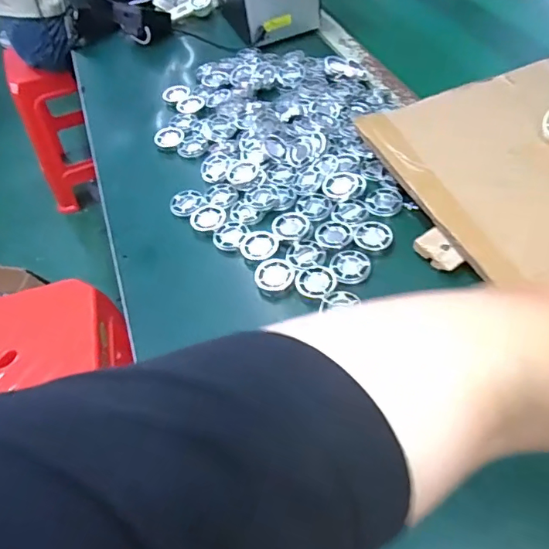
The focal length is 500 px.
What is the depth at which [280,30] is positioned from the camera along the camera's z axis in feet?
2.705

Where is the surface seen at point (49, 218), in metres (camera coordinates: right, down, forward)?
(-0.796, -0.199, 1.781)

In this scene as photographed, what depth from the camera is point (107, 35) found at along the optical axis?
3.120 ft

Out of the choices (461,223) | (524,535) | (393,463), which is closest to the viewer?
(393,463)

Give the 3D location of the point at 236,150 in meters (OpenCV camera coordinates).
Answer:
(-0.048, -0.158, 0.642)

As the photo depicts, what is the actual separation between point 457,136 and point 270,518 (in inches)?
21.05

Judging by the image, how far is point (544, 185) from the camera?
0.531 m

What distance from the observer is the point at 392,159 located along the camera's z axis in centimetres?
55.8

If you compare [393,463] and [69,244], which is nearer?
[393,463]

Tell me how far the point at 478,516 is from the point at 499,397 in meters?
0.218

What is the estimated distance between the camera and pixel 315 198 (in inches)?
22.66

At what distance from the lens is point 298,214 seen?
546 mm

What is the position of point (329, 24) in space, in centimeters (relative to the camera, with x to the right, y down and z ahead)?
(9.3, -42.9, 86.2)

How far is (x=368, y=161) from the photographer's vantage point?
23.63 inches

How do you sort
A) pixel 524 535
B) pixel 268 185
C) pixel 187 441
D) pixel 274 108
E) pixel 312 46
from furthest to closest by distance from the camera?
pixel 312 46
pixel 274 108
pixel 268 185
pixel 524 535
pixel 187 441

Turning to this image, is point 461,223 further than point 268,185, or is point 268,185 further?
point 268,185

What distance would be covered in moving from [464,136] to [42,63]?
1.416 m

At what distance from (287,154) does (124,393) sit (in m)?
0.506

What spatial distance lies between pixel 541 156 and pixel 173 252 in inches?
16.46

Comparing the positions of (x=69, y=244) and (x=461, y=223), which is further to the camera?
(x=69, y=244)

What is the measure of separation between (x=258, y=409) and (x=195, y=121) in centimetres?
61.3

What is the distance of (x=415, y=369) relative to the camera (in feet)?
0.651

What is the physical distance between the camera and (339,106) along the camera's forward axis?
0.671 meters
